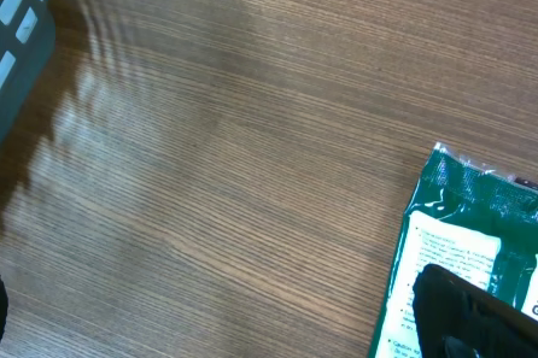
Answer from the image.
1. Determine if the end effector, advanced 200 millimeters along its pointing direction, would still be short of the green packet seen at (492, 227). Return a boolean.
false
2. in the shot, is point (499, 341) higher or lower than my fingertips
lower
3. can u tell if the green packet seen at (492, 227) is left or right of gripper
right
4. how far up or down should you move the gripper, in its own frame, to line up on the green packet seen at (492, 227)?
72 millimeters down
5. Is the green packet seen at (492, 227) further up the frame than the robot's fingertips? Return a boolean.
true
